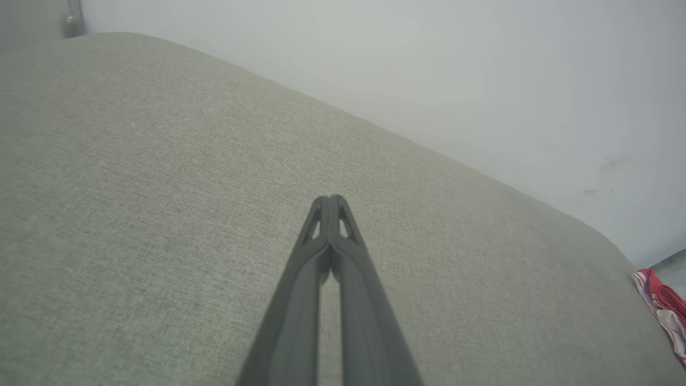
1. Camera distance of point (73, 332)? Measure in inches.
5.2 in.
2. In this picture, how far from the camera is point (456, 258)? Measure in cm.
27.8 cm.
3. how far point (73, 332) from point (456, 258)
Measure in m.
0.306 m.
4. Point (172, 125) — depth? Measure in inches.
10.2 in.
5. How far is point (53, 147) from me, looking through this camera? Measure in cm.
19.2 cm.
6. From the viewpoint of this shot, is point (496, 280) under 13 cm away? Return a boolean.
False
